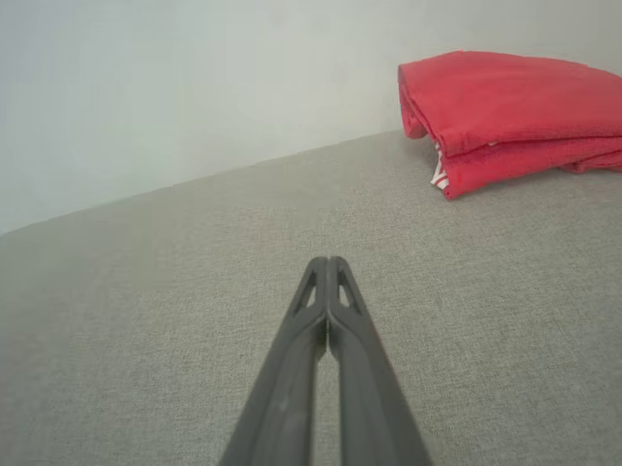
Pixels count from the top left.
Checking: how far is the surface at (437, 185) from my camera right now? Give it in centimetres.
I'd say 26.0 centimetres.
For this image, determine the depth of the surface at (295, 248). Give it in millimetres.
246 millimetres or so.
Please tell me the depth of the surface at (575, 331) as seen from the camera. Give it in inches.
Looks like 5.7 inches.
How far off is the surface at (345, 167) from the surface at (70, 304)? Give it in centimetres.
Roughly 27.4 centimetres.
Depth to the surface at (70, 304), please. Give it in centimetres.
Close to 27.4 centimetres.
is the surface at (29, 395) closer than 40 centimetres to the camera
Yep
